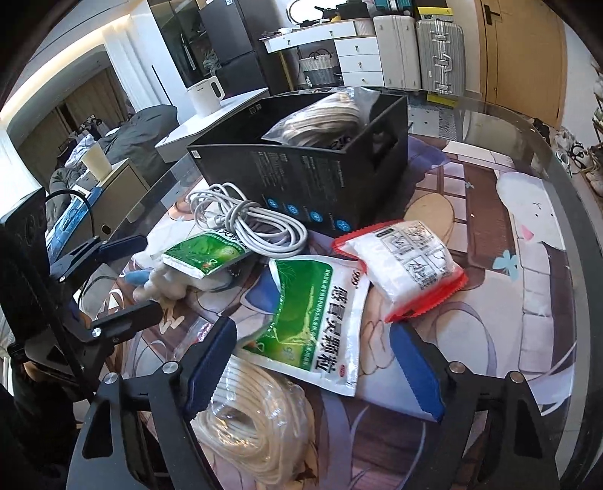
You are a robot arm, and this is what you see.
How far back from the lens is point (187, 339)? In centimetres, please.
14.7 centimetres
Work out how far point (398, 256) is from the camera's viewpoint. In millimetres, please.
121 millimetres
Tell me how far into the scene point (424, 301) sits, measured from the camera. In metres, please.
0.111 metres
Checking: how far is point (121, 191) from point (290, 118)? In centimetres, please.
72.5 centimetres
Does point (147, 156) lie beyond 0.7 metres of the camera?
yes
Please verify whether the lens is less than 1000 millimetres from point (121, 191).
yes
